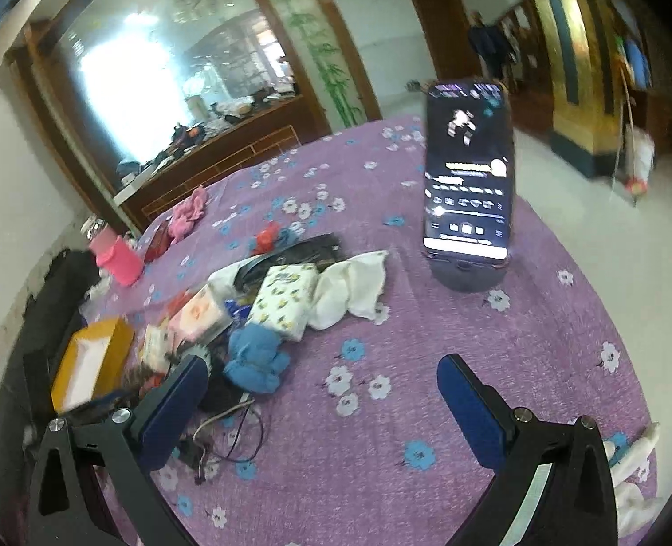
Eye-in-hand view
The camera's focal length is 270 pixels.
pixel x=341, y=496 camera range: 0.14 meters.
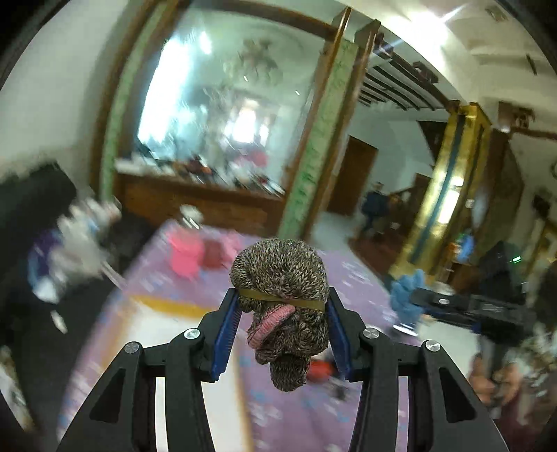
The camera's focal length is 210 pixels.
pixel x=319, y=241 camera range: 3.05 meters.
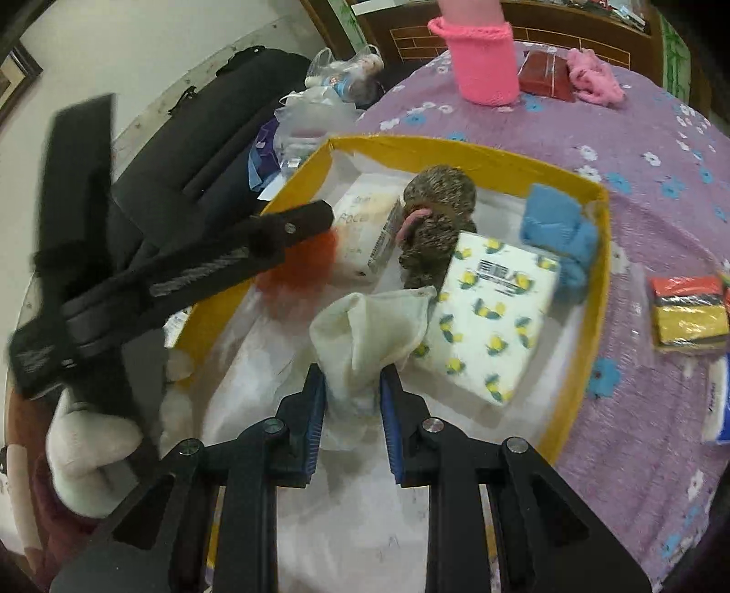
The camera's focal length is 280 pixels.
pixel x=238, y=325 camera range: 0.20 meters.
